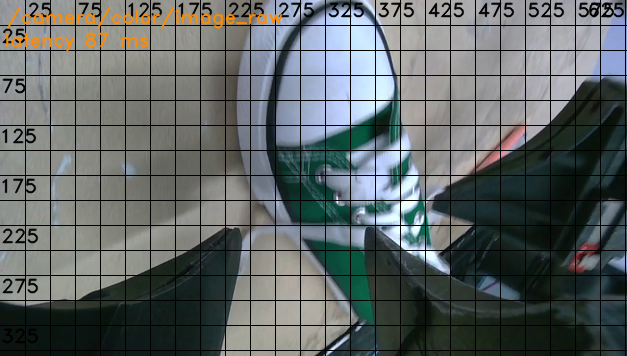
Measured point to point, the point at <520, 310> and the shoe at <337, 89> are 0.114 meters apart.
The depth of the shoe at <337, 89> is 0.138 meters.
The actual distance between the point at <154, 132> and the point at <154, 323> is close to 0.091 meters.
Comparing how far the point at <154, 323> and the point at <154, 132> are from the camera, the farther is the point at <154, 132>.
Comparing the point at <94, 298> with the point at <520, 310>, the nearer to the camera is the point at <520, 310>.
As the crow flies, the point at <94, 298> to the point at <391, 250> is 0.084 meters.
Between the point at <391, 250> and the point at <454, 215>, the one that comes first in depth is the point at <391, 250>.
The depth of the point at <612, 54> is 0.499 meters.
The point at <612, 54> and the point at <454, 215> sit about 0.507 meters from each other.
